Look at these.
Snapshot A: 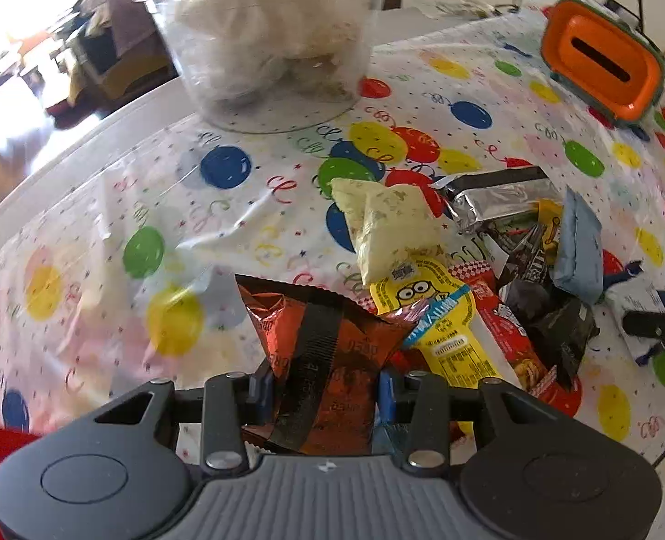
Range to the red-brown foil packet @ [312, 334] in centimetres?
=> about 12.6 centimetres
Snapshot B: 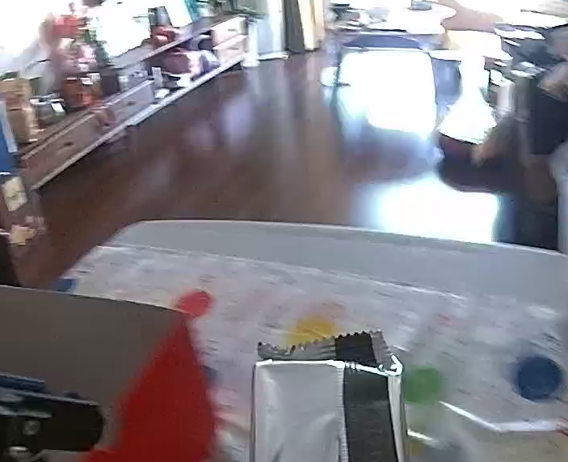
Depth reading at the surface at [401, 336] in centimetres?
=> about 48.8 centimetres
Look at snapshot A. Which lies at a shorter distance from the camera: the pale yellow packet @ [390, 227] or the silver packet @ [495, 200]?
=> the pale yellow packet
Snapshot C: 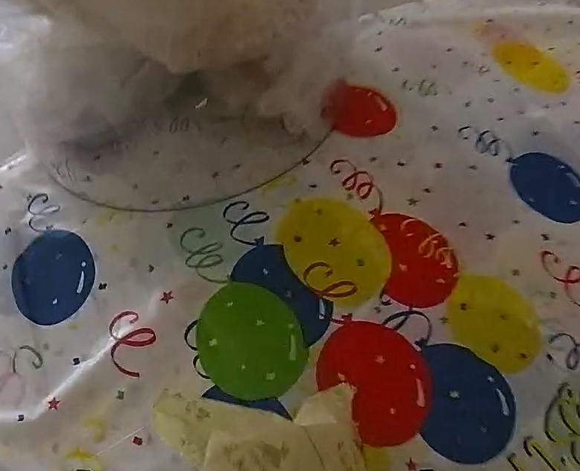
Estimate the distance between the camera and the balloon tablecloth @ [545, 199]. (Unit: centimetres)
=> about 25.8 centimetres
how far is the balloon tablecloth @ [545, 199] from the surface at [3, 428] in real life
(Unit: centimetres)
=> about 27.2 centimetres
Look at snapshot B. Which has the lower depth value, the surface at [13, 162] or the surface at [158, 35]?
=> the surface at [13, 162]
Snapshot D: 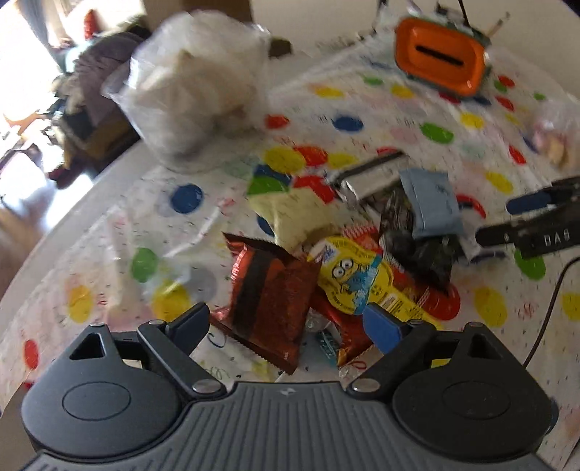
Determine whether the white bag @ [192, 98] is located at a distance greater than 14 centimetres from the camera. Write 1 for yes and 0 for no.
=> 1
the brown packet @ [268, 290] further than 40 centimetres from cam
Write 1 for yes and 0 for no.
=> 0
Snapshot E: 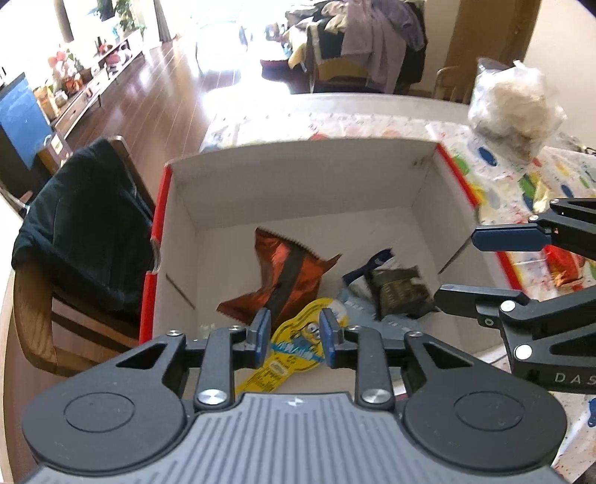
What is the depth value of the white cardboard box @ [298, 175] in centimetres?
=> about 27.2 centimetres
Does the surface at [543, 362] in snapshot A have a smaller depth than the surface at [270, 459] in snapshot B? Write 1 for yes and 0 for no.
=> 0
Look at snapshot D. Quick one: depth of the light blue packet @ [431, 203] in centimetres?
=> about 23.5 centimetres
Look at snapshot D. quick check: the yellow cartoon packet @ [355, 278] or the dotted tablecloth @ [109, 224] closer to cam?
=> the yellow cartoon packet
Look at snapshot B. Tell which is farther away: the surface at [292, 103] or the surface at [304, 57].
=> the surface at [304, 57]
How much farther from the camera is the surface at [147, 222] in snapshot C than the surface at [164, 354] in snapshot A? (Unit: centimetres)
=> 6.8 centimetres
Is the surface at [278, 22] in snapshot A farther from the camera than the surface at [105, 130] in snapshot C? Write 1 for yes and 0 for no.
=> 0
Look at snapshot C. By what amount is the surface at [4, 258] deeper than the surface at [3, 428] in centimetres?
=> about 5.1 centimetres
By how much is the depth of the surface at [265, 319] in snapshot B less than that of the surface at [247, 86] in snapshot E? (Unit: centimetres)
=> 149.7 centimetres
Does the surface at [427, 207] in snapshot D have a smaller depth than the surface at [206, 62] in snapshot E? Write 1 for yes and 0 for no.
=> 1
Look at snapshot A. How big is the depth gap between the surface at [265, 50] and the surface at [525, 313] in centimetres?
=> about 5.5 centimetres
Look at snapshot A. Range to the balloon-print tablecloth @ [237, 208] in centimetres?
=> about 24.6 centimetres
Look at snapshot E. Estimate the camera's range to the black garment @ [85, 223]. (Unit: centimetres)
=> about 37.7 centimetres
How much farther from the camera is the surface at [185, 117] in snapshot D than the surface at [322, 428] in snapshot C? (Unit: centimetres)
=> 13.5 centimetres
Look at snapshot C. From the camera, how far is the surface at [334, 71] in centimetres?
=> about 25.8 centimetres
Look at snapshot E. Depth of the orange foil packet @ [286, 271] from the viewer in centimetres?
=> about 23.0 centimetres
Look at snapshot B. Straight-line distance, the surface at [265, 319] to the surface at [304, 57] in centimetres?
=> about 447.1 centimetres
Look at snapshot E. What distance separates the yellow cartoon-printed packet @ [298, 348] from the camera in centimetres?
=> about 22.4 centimetres
